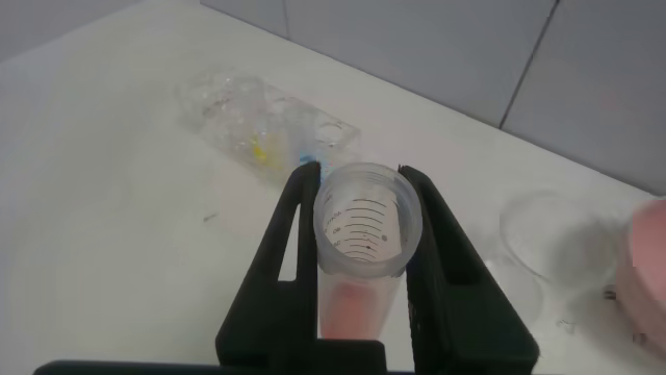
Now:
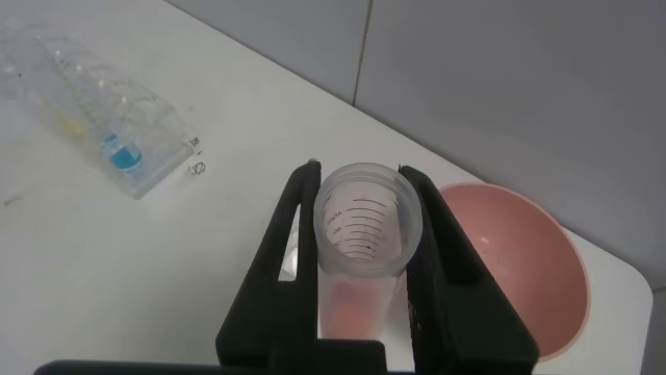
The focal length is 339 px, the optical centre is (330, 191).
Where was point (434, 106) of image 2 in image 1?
[608, 125]
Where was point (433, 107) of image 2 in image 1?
[606, 126]
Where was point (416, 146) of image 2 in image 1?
[577, 167]
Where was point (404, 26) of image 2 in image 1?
[585, 48]
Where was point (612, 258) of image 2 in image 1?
out of view
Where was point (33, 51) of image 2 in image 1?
[203, 94]
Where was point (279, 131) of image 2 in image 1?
[434, 155]
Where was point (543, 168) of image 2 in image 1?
out of view
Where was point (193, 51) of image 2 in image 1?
[337, 87]
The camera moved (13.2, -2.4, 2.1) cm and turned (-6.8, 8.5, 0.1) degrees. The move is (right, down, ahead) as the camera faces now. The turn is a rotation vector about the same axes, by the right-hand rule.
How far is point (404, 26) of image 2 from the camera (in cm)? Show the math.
Same point in image 1: (585, 48)
Lens distortion: small
Corrected for the turn = (585, 48) rotated by (6.8, -8.5, -0.1) degrees = (525, 14)
Shift in x = 525 - 404 = 121 px
Pixels from centre = 525 - 330 = 195 px
Depth = (focal length × move right - pixels from centre × move ahead) / shift = (339 × 13.2 - 195 × 2.1) / 121 = (4474.8 - 409.5) / 121 = 4065.3 / 121 = 33.6 cm
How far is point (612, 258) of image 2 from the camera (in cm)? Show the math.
Same point in image 1: out of view, so can't triangulate
Depth by eye ≈ 36.3 cm
